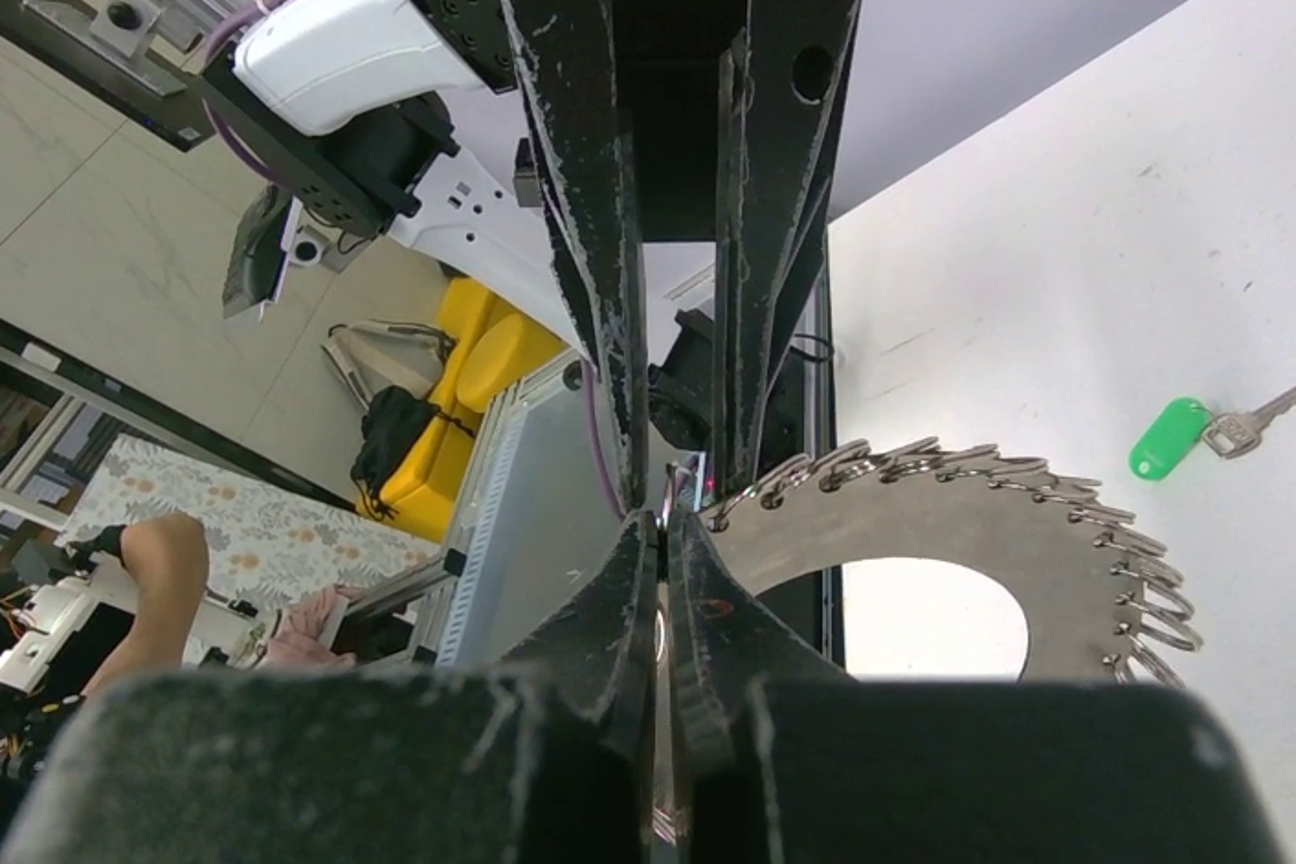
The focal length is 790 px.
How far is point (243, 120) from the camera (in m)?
0.41
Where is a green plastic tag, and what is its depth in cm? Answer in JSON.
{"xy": [1166, 443], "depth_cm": 41.0}
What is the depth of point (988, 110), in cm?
71.0
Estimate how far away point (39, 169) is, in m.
2.38
